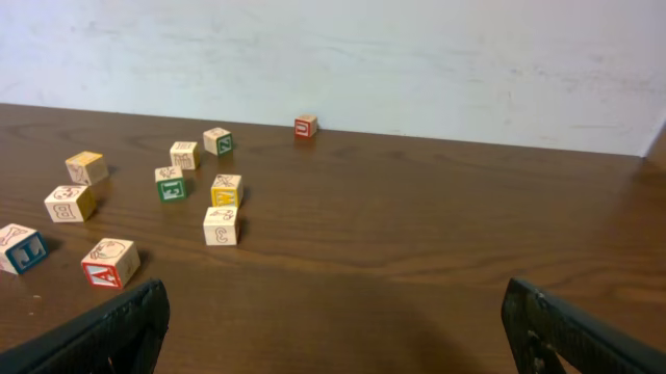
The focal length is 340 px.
(1) If the robot picked up the green-printed cube seen at column 170, row 180, which horizontal direction would it need to carry it to reach the blue-printed cube seen at column 24, row 250?
Solution: left
(2) Toward which side of the picture must the whitish block seen at column 111, row 263 be pushed to come into line with the gripper?
Solution: right
(3) Vertically in the frame, which direction is the whitish block seen at column 111, row 263 from the green-printed cube seen at column 170, row 180: down or up?
Solution: down
(4) Which way in the image, up or down, should the robot move the blue-printed cube seen at column 24, row 250 to put it at the green-printed cube seen at column 170, row 180?
Solution: up
